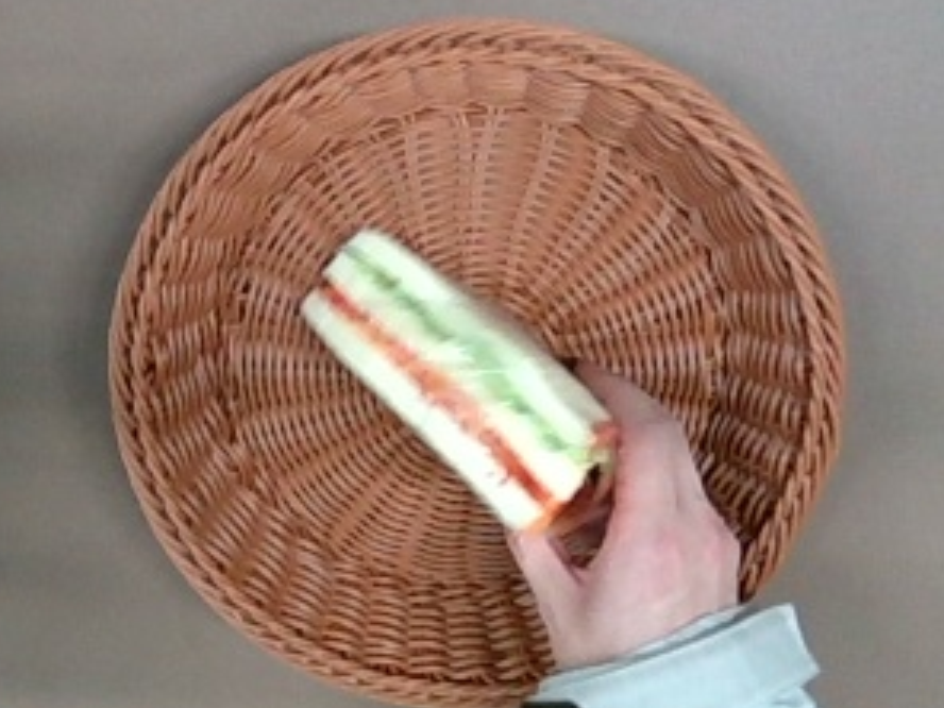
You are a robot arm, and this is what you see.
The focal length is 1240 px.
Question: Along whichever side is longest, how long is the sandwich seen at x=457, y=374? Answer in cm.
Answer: 14.4

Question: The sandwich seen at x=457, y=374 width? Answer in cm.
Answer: 5.4

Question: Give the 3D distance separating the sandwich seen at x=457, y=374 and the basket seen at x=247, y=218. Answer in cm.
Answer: 11.9

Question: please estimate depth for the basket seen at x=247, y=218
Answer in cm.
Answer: 52.4

